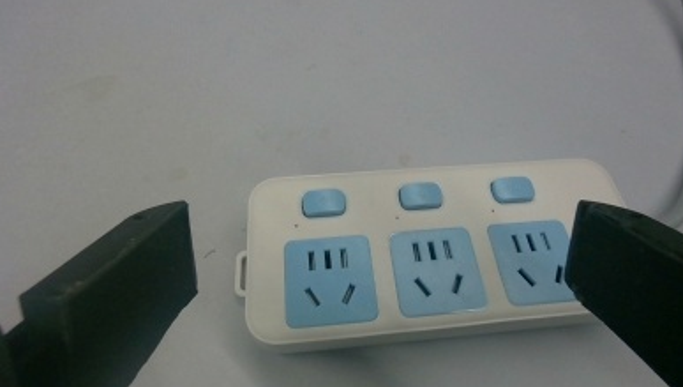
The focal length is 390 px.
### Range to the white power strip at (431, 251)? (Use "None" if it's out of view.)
Looks like 15.4 cm.

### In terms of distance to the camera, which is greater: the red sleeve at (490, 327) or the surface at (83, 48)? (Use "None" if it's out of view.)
None

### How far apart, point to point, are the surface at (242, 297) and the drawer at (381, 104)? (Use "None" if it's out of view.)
None

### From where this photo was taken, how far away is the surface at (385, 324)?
Roughly 14.0 cm.

